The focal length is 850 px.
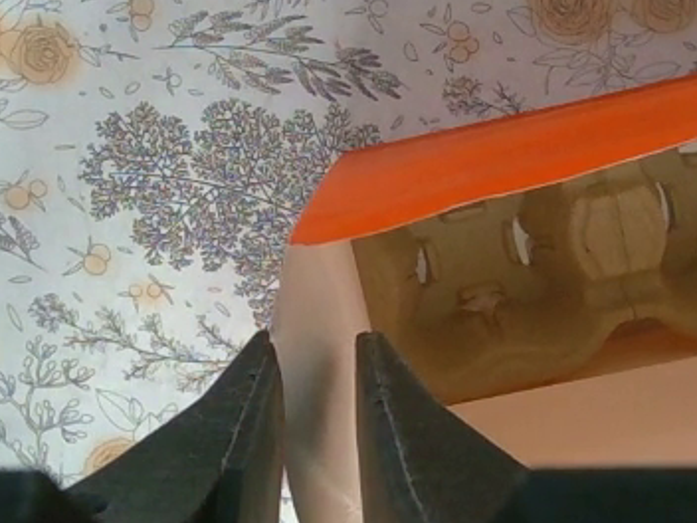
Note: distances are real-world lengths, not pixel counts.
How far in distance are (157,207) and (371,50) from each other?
0.12 metres

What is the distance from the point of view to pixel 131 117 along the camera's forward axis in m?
0.39

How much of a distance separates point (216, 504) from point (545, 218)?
30.0 centimetres

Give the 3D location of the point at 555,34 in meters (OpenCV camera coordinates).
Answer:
(0.091, -0.100, 0.374)

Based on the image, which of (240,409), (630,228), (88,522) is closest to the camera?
(88,522)

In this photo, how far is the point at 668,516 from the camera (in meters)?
0.03

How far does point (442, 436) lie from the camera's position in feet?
0.31

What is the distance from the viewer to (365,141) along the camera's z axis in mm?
383

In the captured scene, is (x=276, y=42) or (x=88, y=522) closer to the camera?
(x=88, y=522)

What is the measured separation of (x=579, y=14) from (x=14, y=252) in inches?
11.03

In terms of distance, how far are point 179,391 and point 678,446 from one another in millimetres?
221

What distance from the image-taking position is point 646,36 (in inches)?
14.66

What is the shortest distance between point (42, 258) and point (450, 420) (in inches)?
13.25

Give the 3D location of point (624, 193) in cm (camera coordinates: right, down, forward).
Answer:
(11.4, -2.9, 35.4)

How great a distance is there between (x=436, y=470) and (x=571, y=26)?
1.071 feet

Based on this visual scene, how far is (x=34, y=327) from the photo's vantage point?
403mm

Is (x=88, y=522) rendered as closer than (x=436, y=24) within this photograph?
Yes

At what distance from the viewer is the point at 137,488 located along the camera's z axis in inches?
3.12

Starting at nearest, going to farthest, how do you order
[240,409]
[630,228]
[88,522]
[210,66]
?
[88,522], [240,409], [630,228], [210,66]

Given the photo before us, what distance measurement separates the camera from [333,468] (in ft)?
0.48

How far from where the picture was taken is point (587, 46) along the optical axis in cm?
37.4

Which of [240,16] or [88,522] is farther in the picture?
[240,16]

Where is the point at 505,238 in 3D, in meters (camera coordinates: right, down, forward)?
(0.067, -0.010, 0.362)
